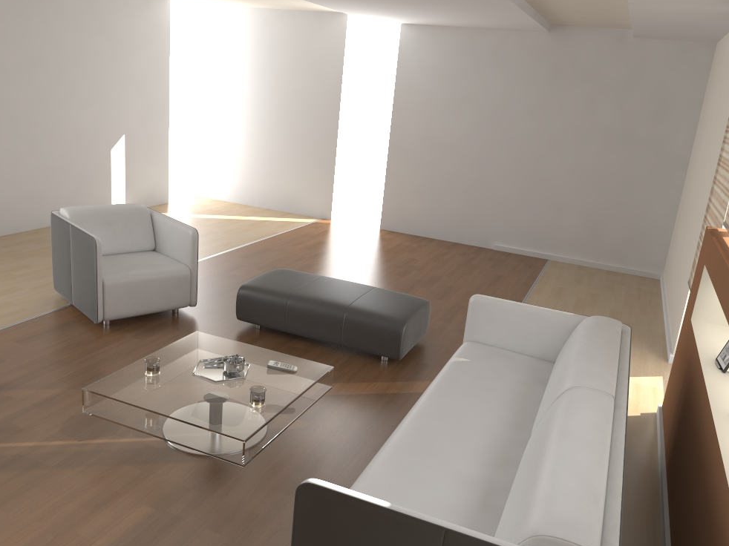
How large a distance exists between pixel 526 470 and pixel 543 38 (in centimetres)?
616

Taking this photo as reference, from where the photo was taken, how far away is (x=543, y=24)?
674 cm

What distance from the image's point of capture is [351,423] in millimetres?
3627

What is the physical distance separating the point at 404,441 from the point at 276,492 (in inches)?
26.2

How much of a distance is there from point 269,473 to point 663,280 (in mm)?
5519

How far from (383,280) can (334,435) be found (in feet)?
9.70

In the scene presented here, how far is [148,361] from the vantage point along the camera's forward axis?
3316 mm

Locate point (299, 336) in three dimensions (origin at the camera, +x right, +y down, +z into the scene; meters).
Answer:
(-0.47, 0.46, 4.76)

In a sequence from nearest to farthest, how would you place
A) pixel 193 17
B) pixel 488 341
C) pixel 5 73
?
pixel 488 341, pixel 5 73, pixel 193 17

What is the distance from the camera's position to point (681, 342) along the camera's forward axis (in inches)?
150

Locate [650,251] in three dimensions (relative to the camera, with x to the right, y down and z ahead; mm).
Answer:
(3193, -236, 7365)

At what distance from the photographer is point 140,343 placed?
4.37 metres

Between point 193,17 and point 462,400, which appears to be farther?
point 193,17

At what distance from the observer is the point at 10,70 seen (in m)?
6.30

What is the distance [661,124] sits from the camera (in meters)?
7.04

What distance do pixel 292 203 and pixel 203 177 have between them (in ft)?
4.79

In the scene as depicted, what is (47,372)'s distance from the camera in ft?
12.6

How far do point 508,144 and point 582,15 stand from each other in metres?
1.76

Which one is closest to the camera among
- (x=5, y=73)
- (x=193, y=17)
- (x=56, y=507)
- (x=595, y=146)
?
(x=56, y=507)

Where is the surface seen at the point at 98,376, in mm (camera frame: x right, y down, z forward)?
(-1569, 610, 3869)

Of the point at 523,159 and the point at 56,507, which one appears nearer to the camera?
the point at 56,507

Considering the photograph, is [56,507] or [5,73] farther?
[5,73]

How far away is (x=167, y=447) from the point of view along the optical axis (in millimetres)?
3223
